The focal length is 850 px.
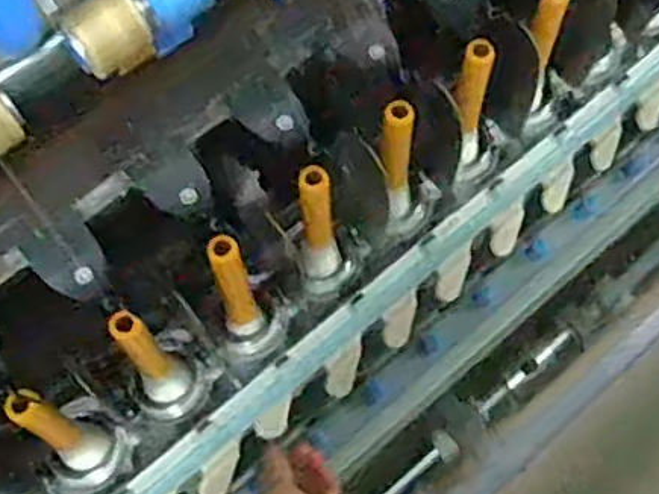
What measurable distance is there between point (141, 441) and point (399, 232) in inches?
9.28

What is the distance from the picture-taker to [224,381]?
1.929 ft

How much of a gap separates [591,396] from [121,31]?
1.178 metres

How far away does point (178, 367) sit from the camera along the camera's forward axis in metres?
0.581

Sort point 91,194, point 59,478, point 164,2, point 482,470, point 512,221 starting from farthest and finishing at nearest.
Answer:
point 482,470 > point 512,221 > point 59,478 > point 91,194 > point 164,2

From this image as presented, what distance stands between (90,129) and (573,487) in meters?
1.104

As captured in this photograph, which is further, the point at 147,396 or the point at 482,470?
the point at 482,470

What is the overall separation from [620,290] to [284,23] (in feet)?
3.310

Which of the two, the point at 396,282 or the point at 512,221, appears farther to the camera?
the point at 512,221

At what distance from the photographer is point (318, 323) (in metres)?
0.610

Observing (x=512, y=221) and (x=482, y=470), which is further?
(x=482, y=470)

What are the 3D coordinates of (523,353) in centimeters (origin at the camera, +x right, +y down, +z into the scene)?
(29.7, 16.5, 130.0)

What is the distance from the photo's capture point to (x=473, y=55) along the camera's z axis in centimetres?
54.7

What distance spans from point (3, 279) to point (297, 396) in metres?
0.330

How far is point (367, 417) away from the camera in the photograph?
2.449 ft

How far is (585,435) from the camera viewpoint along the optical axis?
136.1 centimetres

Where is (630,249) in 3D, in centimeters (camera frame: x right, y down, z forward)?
(47.2, 0.5, 133.7)

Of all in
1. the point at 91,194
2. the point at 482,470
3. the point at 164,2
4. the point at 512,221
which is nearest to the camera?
the point at 164,2

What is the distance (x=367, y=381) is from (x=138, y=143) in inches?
14.06

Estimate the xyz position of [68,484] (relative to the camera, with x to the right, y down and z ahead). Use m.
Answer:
(-0.176, 0.160, 0.564)

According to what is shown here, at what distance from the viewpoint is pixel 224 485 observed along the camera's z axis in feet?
2.373

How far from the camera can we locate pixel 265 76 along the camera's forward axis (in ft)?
1.602

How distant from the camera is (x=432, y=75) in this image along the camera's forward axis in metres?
0.544
